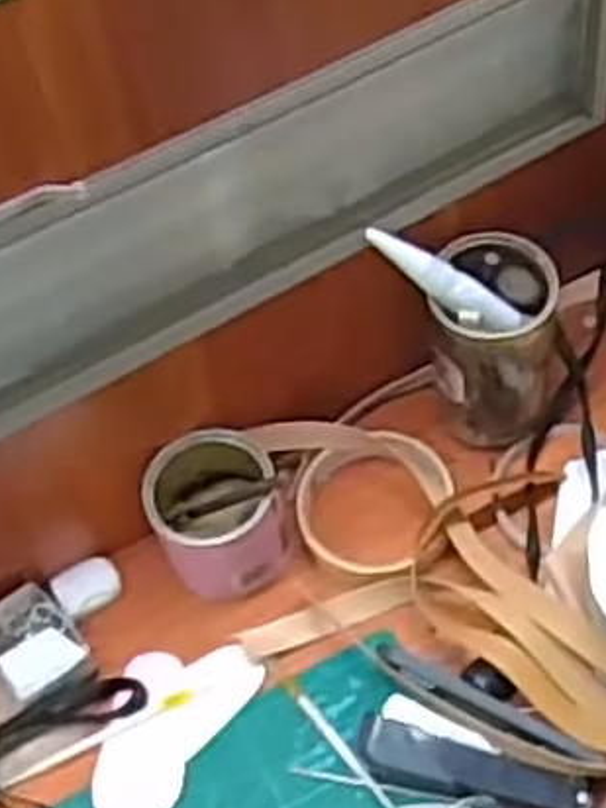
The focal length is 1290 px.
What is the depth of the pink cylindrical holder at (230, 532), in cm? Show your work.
Endpoints: (216, 428), (216, 601)
Real size ≈ 9.1 cm
Size in the image = 601 − 428 = 173 px
Depth = focal length × real size ÷ size in the image = 1290 × 9.1 ÷ 173 = 67.9 cm
